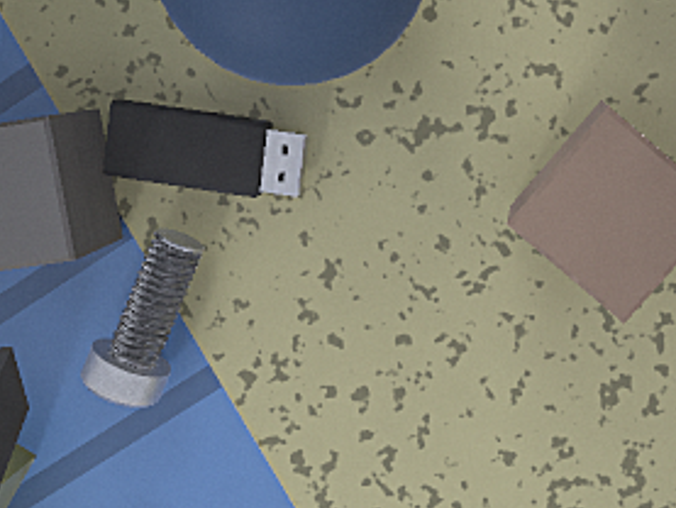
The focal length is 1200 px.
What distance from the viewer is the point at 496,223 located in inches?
10.70

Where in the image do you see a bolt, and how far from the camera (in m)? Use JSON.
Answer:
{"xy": [145, 326], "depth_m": 0.275}

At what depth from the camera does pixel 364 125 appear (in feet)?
0.896

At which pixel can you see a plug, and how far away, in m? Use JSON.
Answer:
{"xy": [203, 150], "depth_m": 0.272}

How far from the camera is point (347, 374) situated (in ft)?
0.931

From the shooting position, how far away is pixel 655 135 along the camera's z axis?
262 mm

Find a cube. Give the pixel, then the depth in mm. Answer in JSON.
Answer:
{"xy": [613, 211], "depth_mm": 236}

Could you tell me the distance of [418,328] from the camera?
279 mm

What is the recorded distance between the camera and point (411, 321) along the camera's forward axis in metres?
0.279
